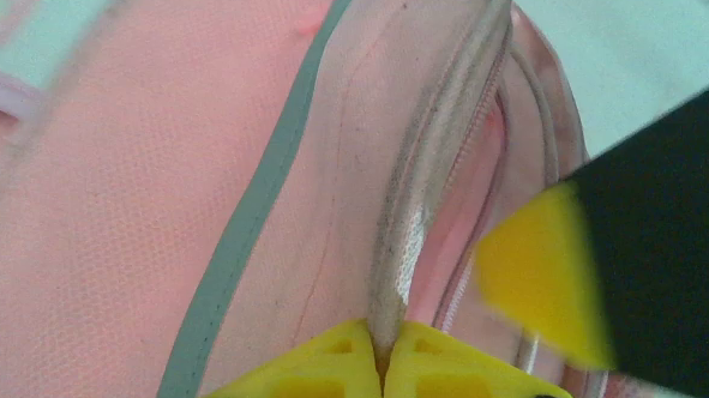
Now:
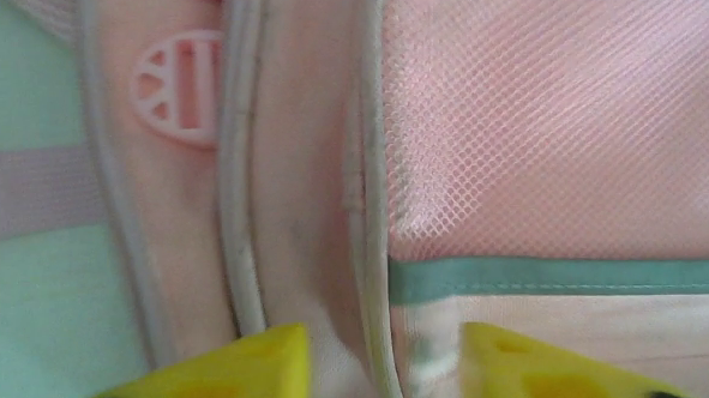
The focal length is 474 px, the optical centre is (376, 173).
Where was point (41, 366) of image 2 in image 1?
out of view
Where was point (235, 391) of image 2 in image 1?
on the gripper
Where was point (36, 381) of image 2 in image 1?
out of view
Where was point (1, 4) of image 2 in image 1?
out of view
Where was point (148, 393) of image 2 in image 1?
on the gripper
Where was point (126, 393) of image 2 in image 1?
on the gripper
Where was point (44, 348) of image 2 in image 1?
out of view
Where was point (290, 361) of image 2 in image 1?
on the gripper
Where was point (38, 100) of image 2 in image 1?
out of view
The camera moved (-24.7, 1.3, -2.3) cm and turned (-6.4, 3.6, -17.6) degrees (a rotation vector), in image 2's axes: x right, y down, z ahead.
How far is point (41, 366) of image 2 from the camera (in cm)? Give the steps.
Same point in image 1: out of view, so can't triangulate
Estimated depth ≈ 14.1 cm
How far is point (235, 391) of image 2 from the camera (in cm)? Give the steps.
Same point in image 1: it moves with the camera, so can't triangulate
Estimated depth ≈ 7.0 cm
